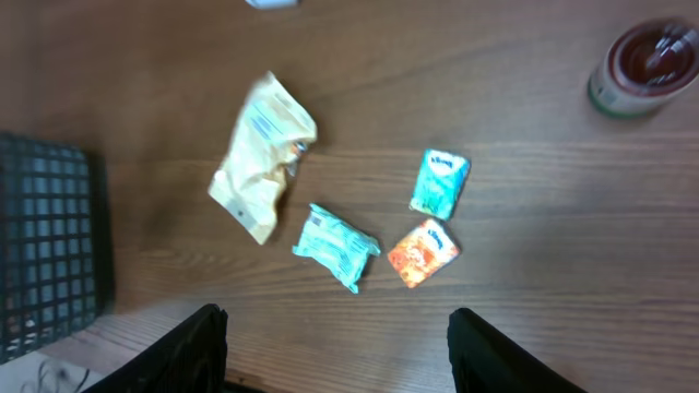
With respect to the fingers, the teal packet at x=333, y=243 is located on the left.
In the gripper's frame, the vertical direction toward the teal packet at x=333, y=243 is down.
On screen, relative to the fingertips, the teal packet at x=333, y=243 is higher.
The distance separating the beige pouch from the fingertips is 40 cm.
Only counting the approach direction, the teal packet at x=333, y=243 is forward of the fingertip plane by 33 cm.
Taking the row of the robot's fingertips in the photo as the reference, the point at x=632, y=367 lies below it.
